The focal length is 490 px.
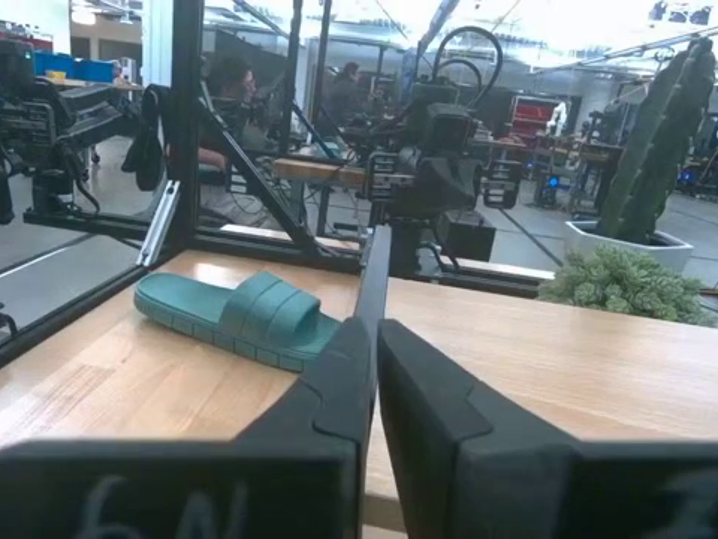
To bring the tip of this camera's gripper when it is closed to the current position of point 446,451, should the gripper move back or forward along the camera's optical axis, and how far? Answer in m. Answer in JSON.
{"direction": "back", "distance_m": 0.046}

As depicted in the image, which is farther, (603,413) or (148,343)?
(148,343)

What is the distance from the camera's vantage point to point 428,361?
0.082 m

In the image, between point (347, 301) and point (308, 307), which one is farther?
point (347, 301)

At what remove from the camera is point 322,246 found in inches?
31.63

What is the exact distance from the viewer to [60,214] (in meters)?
0.832

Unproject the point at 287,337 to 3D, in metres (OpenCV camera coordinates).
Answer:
(-0.069, 0.065, 0.465)

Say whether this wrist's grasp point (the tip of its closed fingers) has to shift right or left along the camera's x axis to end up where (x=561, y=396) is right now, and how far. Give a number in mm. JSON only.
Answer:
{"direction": "right", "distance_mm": 83}

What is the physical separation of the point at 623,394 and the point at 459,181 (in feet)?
1.212

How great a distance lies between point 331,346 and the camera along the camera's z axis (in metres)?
0.088

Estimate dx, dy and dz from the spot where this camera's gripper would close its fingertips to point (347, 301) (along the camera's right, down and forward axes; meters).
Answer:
(-0.020, 0.026, 0.564)

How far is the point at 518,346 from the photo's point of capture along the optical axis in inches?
9.94

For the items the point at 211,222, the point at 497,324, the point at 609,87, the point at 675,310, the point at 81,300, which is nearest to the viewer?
the point at 497,324

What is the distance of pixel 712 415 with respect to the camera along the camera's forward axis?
0.711 feet

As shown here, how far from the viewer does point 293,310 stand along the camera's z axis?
47.7 cm

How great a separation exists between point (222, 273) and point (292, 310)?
0.278m

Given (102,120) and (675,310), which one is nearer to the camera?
(675,310)

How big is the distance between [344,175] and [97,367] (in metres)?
1.759

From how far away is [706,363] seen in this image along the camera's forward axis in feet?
0.880

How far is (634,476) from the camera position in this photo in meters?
0.037

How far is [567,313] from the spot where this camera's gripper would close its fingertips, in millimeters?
236

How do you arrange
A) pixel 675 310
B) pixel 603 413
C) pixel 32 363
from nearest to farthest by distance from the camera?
pixel 603 413 → pixel 32 363 → pixel 675 310

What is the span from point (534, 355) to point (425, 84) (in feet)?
1.590

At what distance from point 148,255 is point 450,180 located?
0.441 meters

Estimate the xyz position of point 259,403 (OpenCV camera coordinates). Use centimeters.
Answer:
(-8.7, 11.6, 41.9)

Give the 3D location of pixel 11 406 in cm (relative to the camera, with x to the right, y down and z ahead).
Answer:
(-27.5, 10.8, 36.5)
